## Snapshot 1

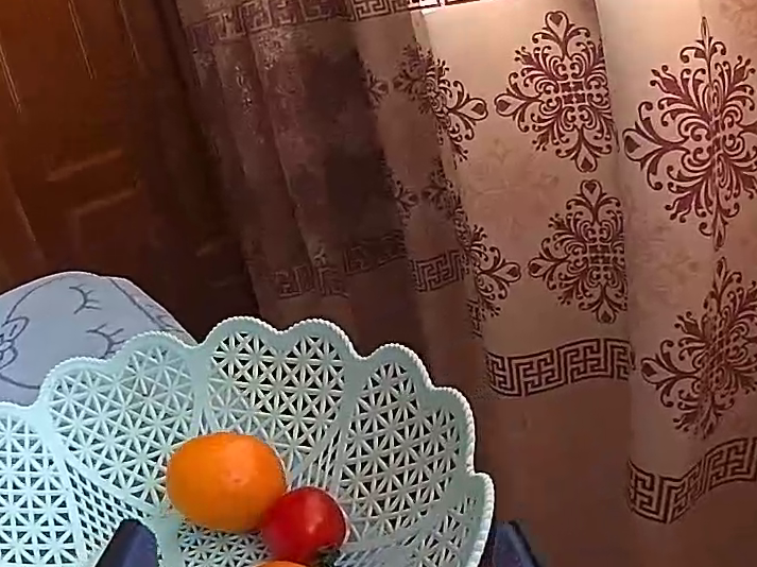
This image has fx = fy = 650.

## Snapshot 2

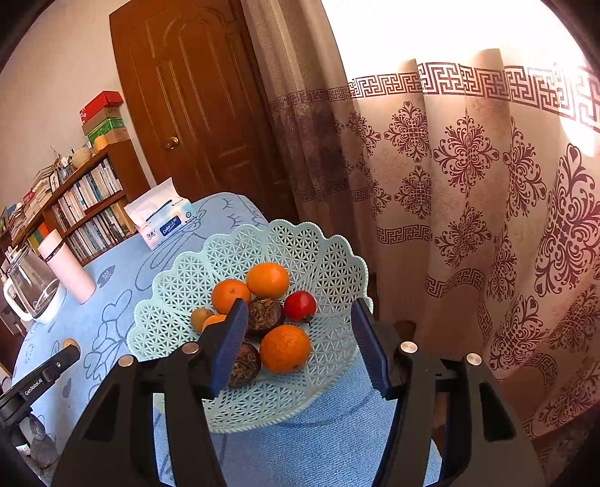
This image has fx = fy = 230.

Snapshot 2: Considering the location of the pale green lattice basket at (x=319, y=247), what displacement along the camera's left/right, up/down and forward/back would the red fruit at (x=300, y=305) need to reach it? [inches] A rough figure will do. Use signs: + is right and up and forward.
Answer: +1, +2, +1
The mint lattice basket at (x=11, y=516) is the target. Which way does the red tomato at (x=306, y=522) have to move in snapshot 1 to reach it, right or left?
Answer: left
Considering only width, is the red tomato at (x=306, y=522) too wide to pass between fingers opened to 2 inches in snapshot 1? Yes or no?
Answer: no
